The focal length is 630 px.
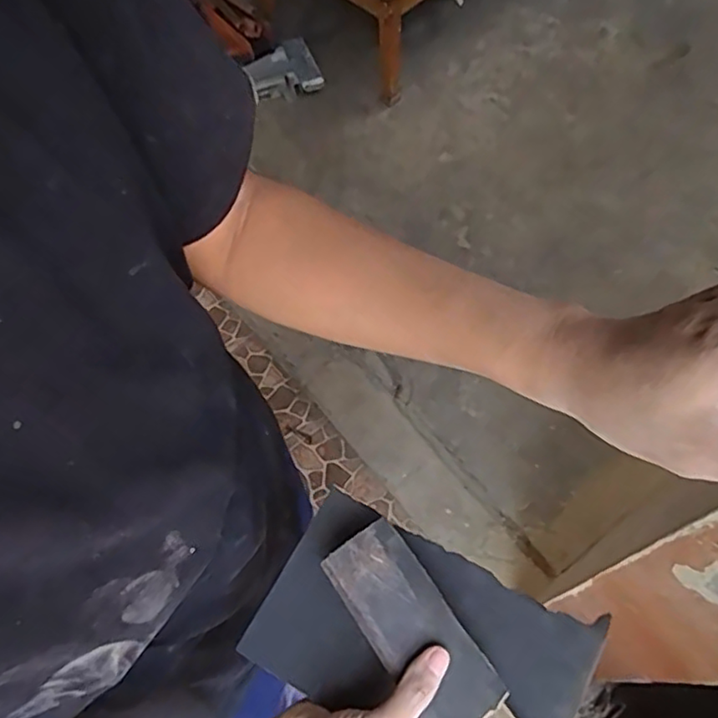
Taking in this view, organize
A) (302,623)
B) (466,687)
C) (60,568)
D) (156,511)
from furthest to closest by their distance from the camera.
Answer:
1. (302,623)
2. (466,687)
3. (156,511)
4. (60,568)

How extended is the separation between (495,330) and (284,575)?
25.7 cm

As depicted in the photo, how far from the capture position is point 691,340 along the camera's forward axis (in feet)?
0.855

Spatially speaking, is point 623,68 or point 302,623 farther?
point 623,68

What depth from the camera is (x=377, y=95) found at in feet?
6.124

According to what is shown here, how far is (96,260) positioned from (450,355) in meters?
0.185

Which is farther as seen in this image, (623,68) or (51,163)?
(623,68)

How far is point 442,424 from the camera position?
1428mm

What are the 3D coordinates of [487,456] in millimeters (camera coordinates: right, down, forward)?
(286, 219, 1389)

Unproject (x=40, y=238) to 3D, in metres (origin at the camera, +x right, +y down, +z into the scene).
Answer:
(-0.125, -0.047, 0.249)

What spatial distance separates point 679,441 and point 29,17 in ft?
0.994

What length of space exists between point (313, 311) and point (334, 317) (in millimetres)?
14

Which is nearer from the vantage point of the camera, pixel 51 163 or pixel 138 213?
pixel 51 163

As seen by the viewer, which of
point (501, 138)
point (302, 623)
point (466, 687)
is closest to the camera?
point (466, 687)

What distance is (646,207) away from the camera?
1.782m

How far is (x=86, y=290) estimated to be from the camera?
0.278m

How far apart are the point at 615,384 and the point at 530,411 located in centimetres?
118.6

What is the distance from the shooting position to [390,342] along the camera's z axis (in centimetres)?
37.9

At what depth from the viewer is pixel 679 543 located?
465 mm

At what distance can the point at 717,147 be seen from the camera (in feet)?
6.015

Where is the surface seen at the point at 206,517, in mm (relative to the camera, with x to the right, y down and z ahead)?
(-94, 99, 385)

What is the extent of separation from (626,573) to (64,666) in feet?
1.573

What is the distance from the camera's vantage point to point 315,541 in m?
0.475
